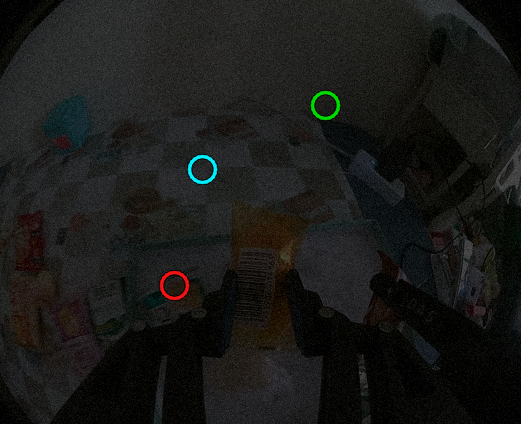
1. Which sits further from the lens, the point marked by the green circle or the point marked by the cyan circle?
the point marked by the green circle
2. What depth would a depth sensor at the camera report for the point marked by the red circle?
0.154m
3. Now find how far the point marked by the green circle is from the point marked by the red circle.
0.441m
